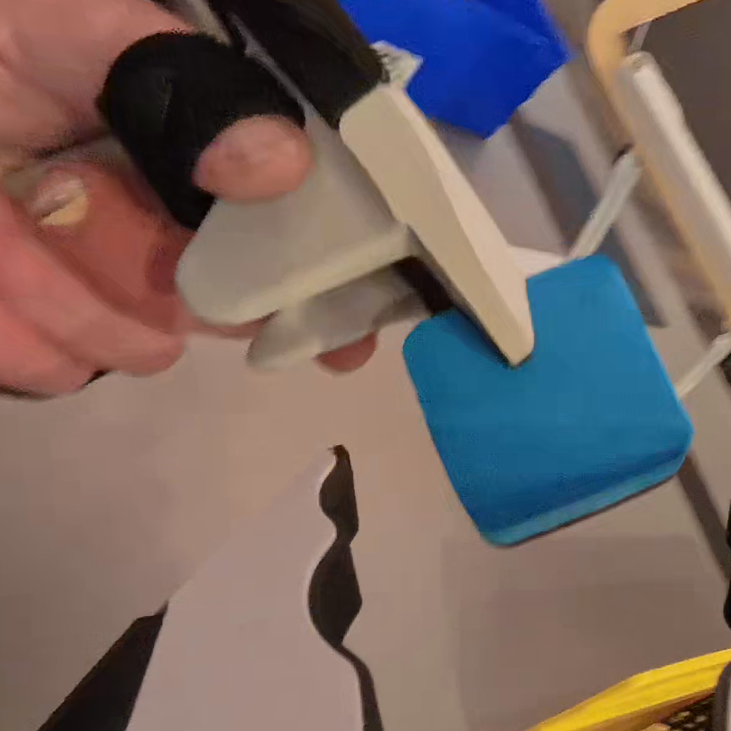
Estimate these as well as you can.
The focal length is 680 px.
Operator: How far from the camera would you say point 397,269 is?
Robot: Point 397,269 sits about 18.6 centimetres away.
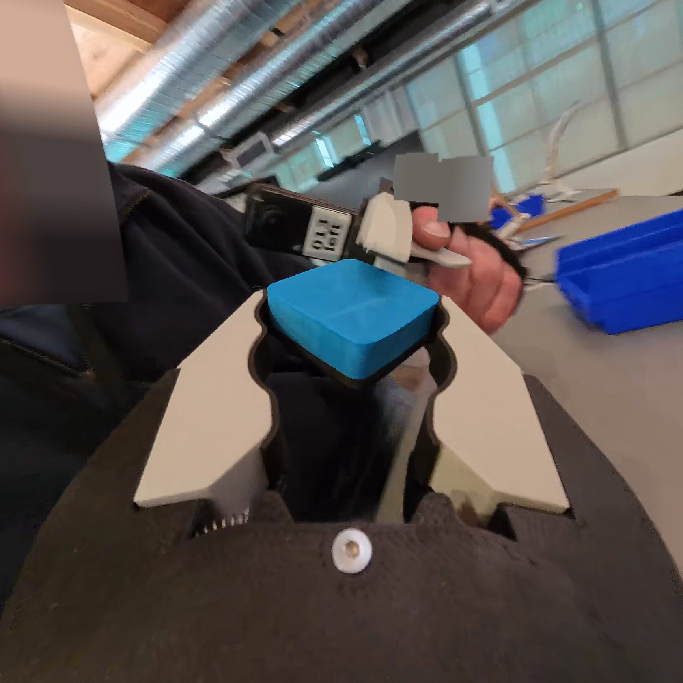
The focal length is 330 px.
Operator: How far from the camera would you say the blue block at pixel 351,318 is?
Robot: The blue block at pixel 351,318 sits about 10.7 centimetres away.
